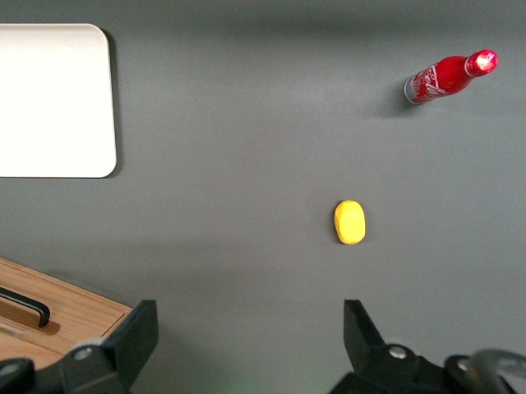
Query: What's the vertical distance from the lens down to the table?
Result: 57.7 centimeters.
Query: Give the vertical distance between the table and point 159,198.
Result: 0.0 centimeters.
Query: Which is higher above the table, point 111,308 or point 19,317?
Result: Point 19,317.
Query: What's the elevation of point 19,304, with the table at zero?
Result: 10.6 centimeters.
